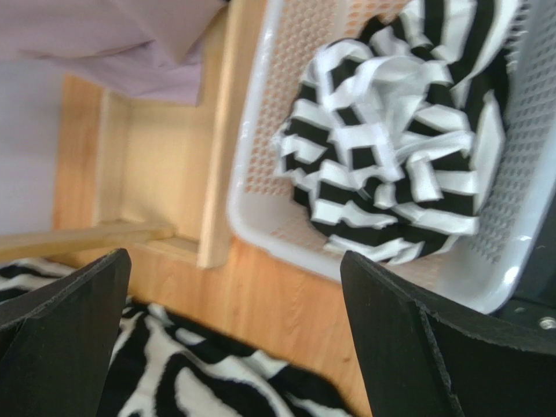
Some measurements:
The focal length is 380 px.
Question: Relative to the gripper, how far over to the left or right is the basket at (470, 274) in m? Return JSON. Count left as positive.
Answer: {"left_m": -0.200}

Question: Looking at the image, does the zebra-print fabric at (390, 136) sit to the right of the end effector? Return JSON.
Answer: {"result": true}

